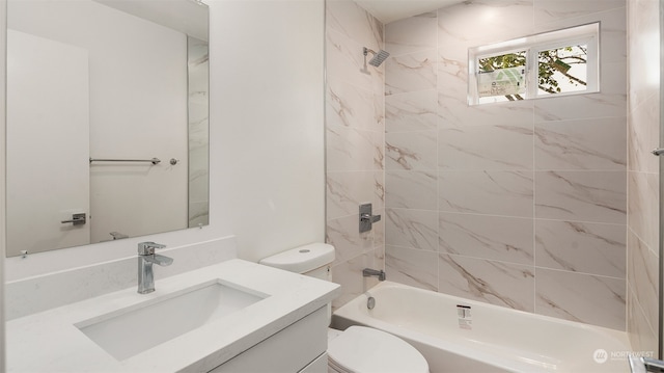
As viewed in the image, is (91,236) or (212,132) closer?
(91,236)

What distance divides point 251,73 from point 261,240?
785 mm

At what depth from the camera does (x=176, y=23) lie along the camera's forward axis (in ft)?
3.96

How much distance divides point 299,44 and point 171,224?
1.18 m

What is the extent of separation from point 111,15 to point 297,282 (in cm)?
105

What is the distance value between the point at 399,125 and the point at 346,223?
0.92 metres

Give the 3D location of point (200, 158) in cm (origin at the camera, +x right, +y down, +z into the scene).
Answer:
(-52, -11, 128)

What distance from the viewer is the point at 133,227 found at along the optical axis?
3.60 ft

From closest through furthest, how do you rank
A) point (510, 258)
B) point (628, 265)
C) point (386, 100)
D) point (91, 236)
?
point (91, 236) → point (628, 265) → point (510, 258) → point (386, 100)

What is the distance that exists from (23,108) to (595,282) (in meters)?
2.69

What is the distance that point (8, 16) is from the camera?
84 centimetres

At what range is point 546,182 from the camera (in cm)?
203

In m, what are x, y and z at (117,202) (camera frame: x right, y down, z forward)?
(-0.70, 0.05, 1.06)

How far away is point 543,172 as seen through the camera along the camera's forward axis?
204 cm

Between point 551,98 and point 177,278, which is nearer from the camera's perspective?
point 177,278

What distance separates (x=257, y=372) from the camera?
0.81 metres

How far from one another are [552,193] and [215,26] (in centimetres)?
208

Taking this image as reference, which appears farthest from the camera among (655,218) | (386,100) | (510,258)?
(386,100)

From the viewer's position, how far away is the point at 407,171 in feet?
8.28

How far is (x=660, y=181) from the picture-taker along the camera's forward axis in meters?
1.08

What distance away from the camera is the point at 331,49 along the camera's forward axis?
6.72ft

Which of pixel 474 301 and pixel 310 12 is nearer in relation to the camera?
pixel 310 12

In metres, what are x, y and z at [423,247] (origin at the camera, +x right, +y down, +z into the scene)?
(0.70, 0.46, 2.47)
